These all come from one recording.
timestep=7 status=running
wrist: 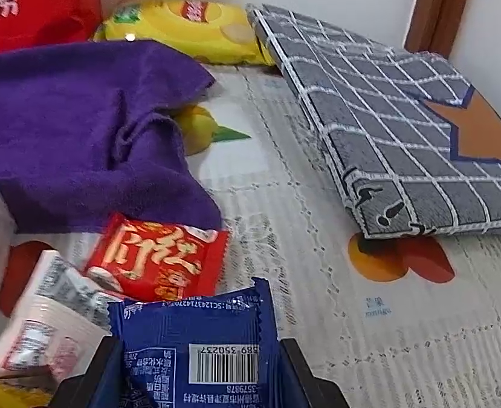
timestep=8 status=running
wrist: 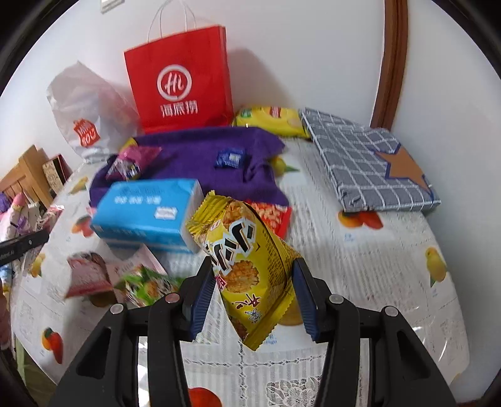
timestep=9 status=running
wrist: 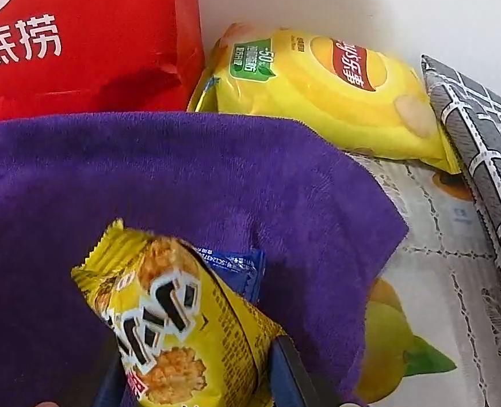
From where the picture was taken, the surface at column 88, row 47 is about 6 inches away.
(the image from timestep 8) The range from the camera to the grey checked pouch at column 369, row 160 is 14 inches.
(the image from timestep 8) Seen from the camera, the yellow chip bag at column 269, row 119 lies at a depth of 16 inches.
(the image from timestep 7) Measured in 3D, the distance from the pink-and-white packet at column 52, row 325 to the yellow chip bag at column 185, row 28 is 13 inches.
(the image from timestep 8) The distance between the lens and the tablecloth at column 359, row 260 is 9 inches.
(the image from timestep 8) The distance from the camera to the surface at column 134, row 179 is 12 inches.
